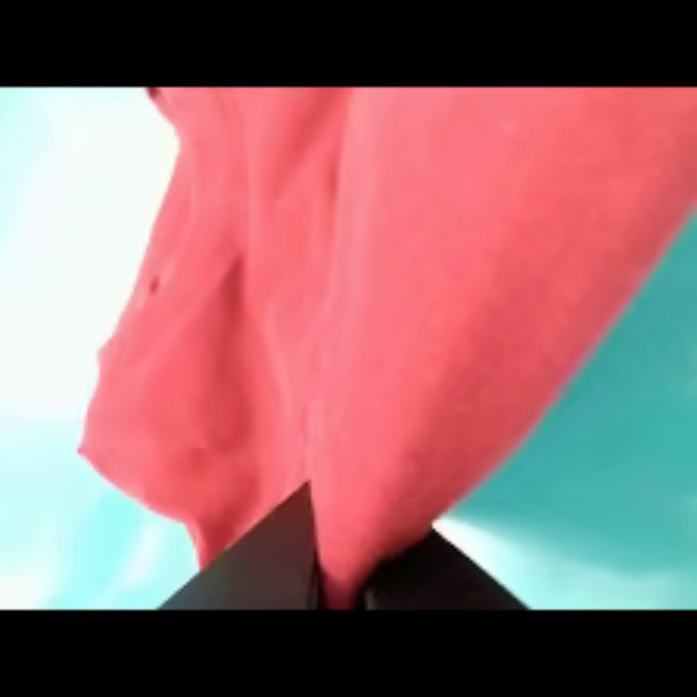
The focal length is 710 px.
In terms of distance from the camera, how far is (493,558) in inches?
12.39

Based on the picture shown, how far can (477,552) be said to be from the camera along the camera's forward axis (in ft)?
1.043

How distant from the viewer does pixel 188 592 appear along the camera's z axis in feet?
0.375

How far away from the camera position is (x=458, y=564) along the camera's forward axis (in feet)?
0.374
